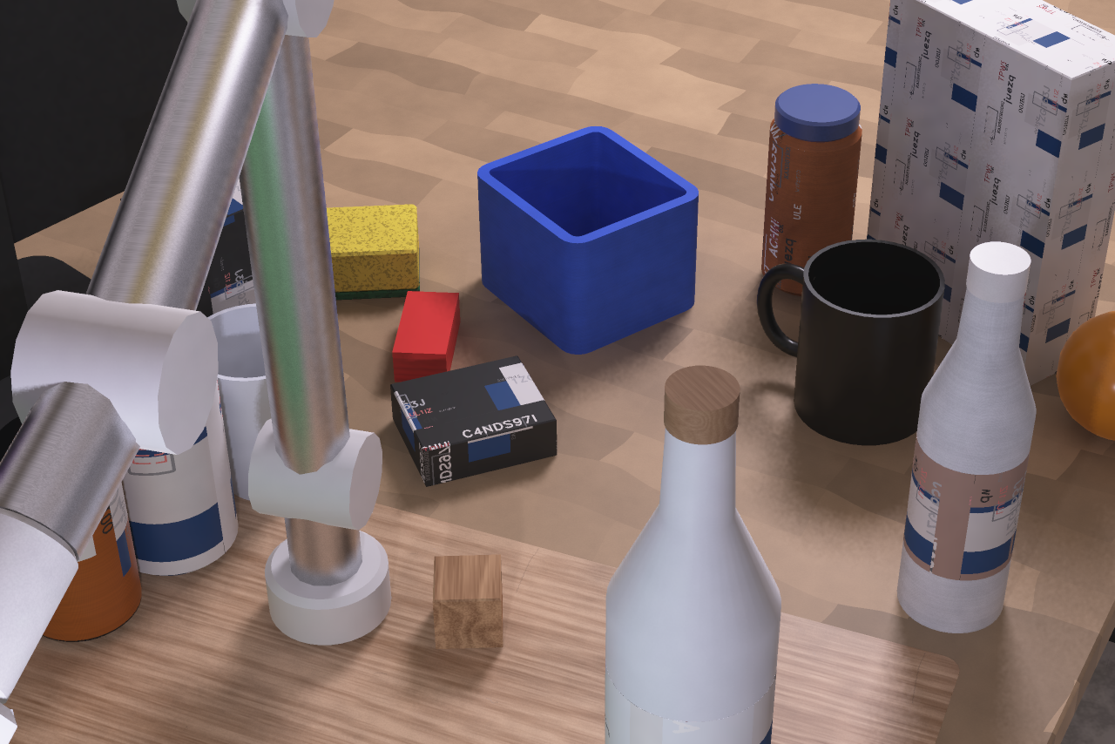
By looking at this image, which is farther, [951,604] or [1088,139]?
[1088,139]

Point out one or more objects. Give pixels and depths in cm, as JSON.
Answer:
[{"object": "block", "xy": [426, 334], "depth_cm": 128.4}, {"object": "bin", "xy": [600, 265], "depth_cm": 127.1}]

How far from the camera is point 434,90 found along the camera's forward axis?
160.2cm

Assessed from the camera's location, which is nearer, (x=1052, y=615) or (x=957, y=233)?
(x=1052, y=615)

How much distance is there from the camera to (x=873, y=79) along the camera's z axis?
5.276ft

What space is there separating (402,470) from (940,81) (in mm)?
416

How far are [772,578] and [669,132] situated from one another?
0.75m

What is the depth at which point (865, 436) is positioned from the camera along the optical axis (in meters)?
1.22

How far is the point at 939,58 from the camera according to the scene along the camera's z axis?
3.998 ft

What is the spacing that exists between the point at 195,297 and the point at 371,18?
100.7 cm

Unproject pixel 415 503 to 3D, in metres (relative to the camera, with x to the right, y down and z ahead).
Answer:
(-0.086, 0.080, 1.185)

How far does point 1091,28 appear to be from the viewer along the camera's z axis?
3.879ft

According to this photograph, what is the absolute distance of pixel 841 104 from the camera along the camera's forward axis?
1.29 metres

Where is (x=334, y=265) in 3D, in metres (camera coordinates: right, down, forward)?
(-0.153, -0.073, 1.342)

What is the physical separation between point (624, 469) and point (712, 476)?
42.4 cm

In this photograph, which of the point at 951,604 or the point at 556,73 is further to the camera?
the point at 556,73

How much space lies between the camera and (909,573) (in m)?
1.09

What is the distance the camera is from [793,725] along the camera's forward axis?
40.80 inches
